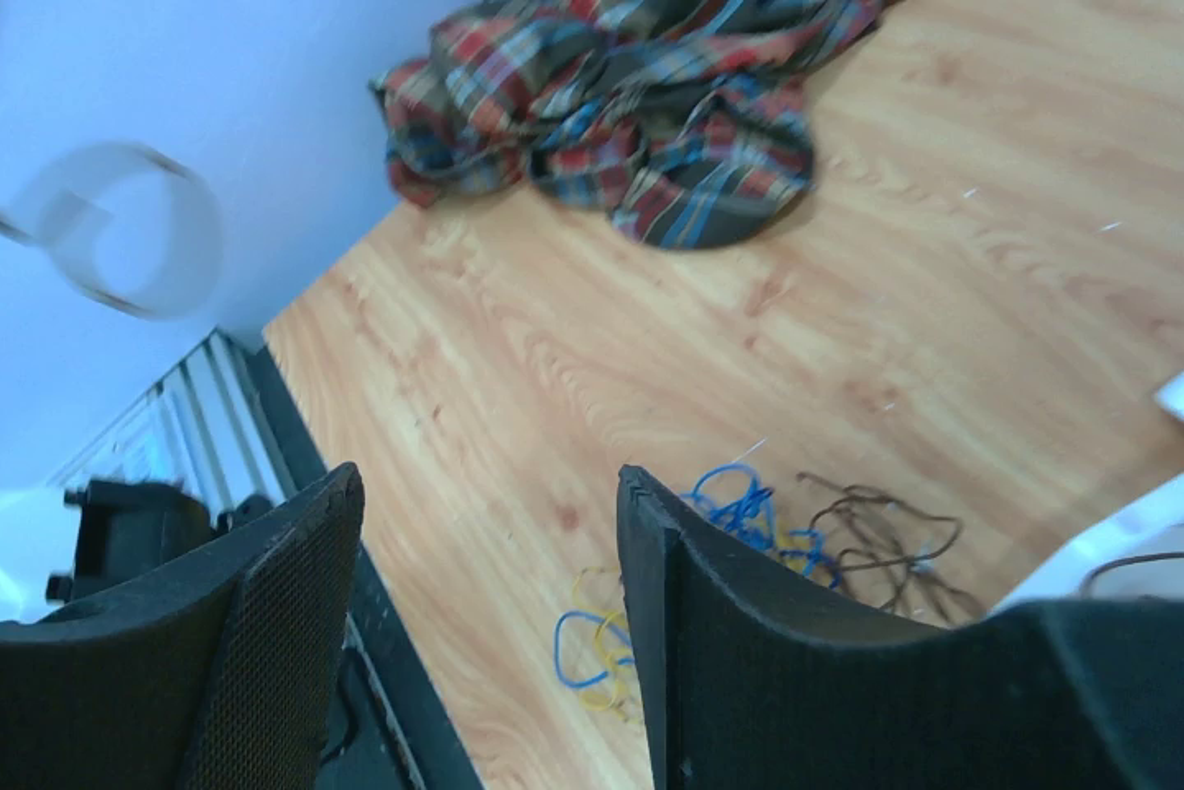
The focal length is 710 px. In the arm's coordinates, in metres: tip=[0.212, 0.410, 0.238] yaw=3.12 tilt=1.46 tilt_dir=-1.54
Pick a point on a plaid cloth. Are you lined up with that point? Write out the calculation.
Plaid cloth: pixel (620, 99)
Going straight down, the gripper lands at: (725, 682)
Error right in the image: about 0.001 m
Error up in the image: about 0.334 m
Image right, in the arm's axes = (cos(yaw), sin(yaw)) = (cos(3.12), sin(3.12)) = (-1.000, 0.022)
Image up, in the arm's axes = (-sin(yaw), cos(yaw)) = (-0.022, -1.000)
Move = error right * image right + error up * image up = 0.001 * (-1.000, 0.022) + 0.334 * (-0.022, -1.000) = (-0.008, -0.334) m
Target = tip + move = (0.212, 0.410) + (-0.008, -0.334) = (0.204, 0.076) m
Distance to move = sqrt((-0.008)^2 + (-0.334)^2) = 0.334 m
Lined up (within 0.02 m)? 0.334 >= 0.02, so no
